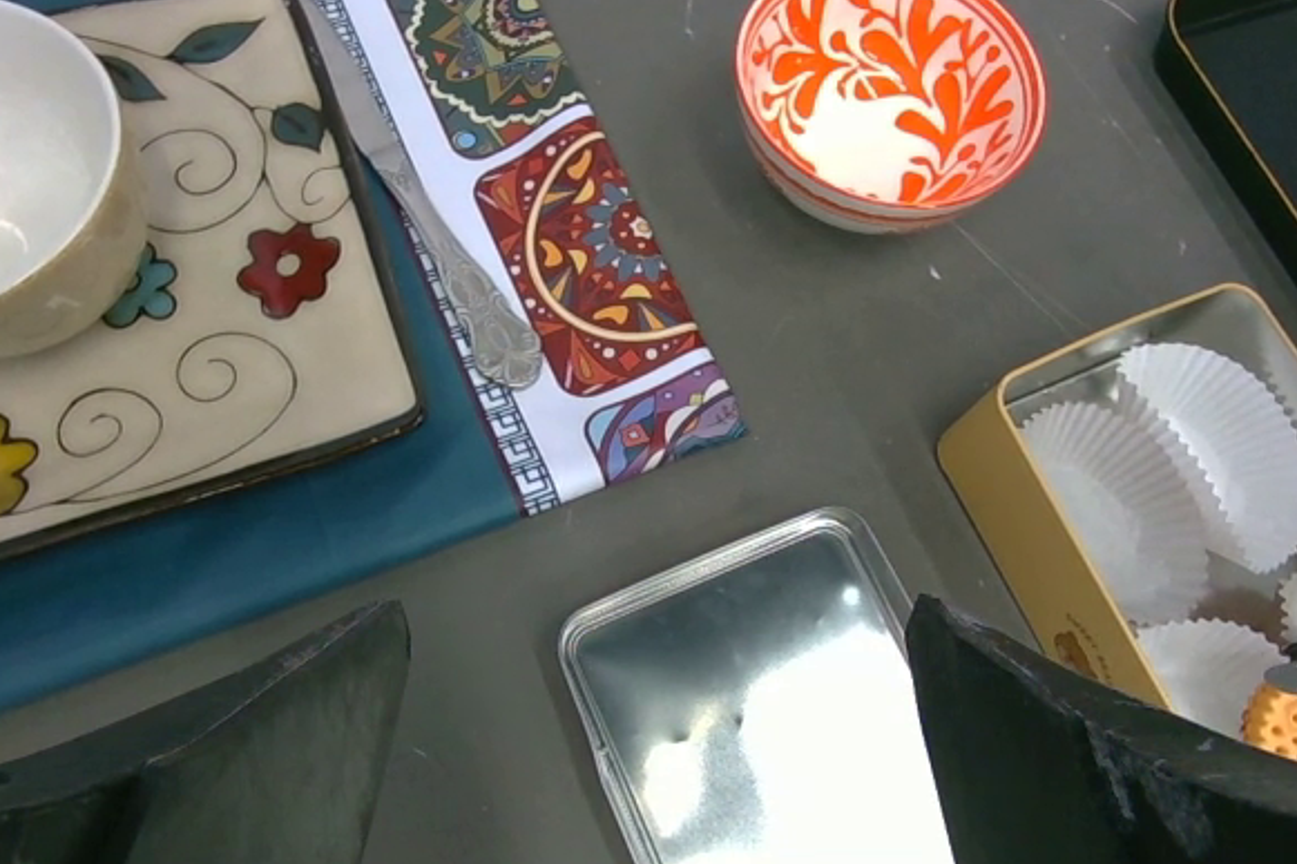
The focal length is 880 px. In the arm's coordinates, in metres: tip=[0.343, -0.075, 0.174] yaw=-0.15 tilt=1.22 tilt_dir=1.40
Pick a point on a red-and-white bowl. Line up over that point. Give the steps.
Red-and-white bowl: pixel (891, 85)
Spot straight below the gripper: (628, 722)
Error right in the picture: about 0.104 m
Error up in the picture: about 0.252 m
Picture right, in the arm's axes = (cos(yaw), sin(yaw)) = (cos(-0.15), sin(-0.15)) = (0.989, -0.149)
Picture up, in the arm's axes = (-sin(yaw), cos(yaw)) = (0.149, 0.989)
Move = error right * picture right + error up * picture up = 0.104 * (0.989, -0.149) + 0.252 * (0.149, 0.989) = (0.140, 0.234) m
Target = tip + move = (0.343, -0.075) + (0.140, 0.234) = (0.483, 0.159) m
Length of the move = sqrt(0.140^2 + 0.234^2) = 0.273 m
Already lined up (within 0.02 m)? 0.273 >= 0.02, so no
